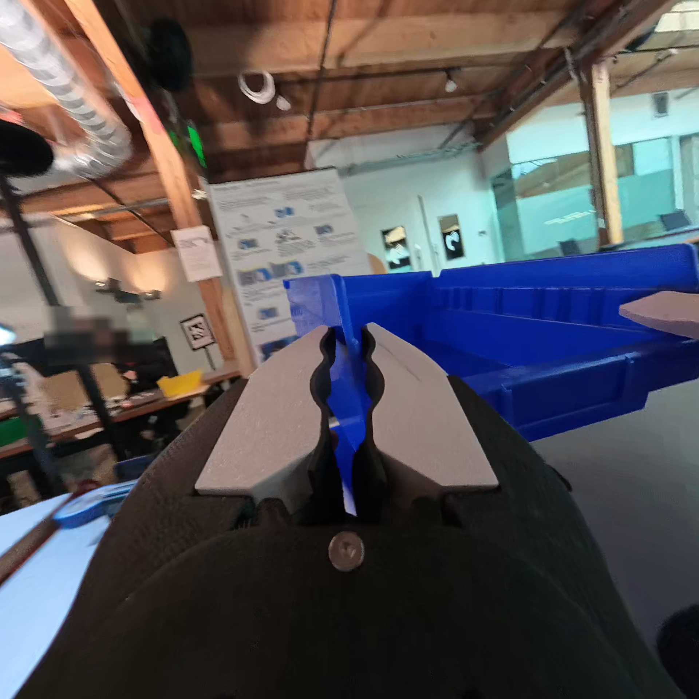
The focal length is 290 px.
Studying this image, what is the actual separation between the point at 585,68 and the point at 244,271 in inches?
205.94

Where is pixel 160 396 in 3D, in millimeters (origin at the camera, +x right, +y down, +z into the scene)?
(-1164, 288, 1806)

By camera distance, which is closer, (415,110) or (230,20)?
(230,20)

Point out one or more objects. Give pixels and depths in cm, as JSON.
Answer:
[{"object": "grey table", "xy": [612, 473], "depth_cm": 35.4}, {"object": "white poster", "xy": [283, 257], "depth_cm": 59.5}, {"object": "empty blue bin", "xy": [529, 332], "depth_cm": 26.9}]

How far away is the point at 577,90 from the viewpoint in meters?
4.49

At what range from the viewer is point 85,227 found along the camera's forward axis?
4.71m

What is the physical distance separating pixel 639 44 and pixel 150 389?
6052 mm

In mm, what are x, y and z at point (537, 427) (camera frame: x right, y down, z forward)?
(95, 40, 149)

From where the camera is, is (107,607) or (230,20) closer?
(107,607)

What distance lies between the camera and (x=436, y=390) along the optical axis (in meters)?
0.09

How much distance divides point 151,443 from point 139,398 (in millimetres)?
402

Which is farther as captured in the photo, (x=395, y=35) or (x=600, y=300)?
(x=395, y=35)

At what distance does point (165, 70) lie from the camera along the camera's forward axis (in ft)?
6.97

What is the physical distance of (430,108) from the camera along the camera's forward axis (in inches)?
168.62

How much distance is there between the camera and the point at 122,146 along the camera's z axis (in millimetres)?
2420

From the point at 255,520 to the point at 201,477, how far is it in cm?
1.5

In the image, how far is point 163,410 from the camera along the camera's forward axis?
168.1 centimetres

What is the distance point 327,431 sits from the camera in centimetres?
7.6
